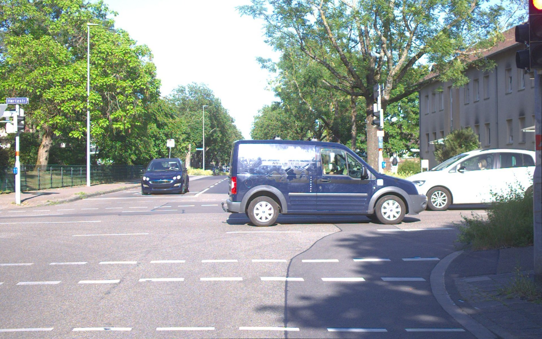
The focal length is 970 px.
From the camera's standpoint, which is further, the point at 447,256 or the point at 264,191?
the point at 264,191

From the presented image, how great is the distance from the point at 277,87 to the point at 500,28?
33.5 metres

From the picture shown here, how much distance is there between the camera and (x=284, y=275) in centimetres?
1181

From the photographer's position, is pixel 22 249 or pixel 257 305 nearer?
pixel 257 305

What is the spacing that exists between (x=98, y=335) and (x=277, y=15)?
32.0 meters

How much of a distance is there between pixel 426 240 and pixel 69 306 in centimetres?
836

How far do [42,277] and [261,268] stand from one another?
9.09 feet

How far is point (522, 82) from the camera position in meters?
52.0

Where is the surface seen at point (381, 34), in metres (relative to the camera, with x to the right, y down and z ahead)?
(4.82, -5.62, 41.53)

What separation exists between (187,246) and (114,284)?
4253 mm

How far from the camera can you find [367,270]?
12.5 meters

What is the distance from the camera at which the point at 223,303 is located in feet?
32.3

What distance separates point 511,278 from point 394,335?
11.2ft

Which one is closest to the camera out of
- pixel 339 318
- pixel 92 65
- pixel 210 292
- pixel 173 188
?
pixel 339 318

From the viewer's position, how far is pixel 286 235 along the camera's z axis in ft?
58.7

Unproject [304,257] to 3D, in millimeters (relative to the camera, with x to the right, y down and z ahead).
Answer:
(511, 1314, 14047)

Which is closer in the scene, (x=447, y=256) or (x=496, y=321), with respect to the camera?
(x=496, y=321)

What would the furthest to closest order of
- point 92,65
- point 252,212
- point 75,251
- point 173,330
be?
point 92,65 > point 252,212 > point 75,251 > point 173,330

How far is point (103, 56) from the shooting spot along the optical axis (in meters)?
52.3

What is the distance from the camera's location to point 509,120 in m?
54.3

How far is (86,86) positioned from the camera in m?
51.4

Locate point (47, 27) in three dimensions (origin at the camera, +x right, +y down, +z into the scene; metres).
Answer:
(-13.96, -8.63, 60.81)

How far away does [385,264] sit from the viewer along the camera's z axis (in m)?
13.0
